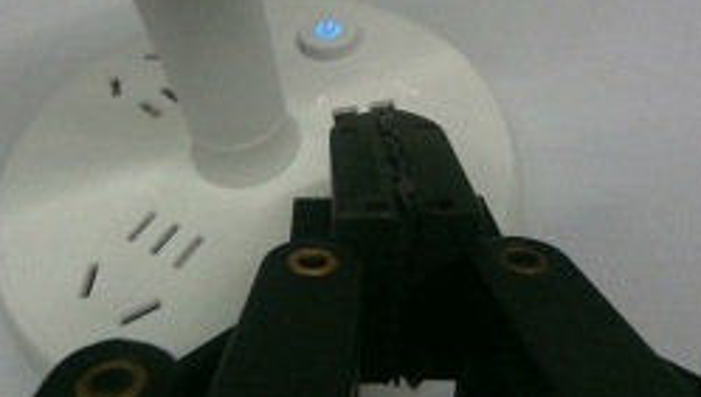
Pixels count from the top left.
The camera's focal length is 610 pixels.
Is the distance from the camera to the spot at pixel (499, 268) greater than the distance to the spot at pixel (302, 147)? Write 1 for yes and 0 for no. 0
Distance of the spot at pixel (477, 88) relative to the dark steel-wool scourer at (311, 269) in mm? not visible
